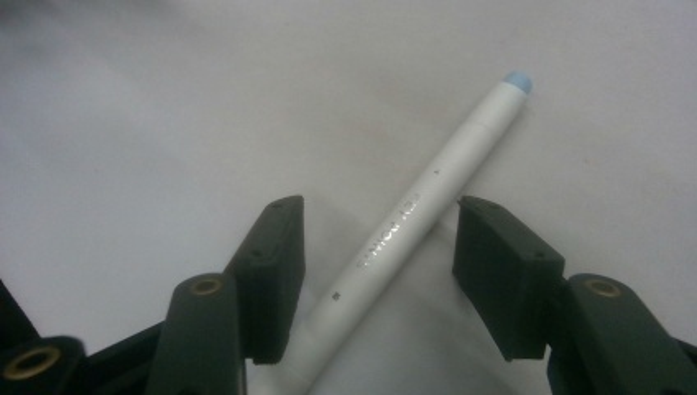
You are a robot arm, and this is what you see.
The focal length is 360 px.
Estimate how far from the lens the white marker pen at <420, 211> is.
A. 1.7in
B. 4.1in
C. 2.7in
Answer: B
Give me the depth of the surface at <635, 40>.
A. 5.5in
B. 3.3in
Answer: A
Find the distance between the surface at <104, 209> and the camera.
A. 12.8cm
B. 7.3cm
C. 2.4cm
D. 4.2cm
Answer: A
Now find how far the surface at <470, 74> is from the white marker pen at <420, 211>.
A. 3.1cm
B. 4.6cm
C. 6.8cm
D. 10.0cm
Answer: C
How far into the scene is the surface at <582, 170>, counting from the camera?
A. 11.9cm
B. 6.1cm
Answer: A
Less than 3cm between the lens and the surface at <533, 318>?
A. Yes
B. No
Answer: B
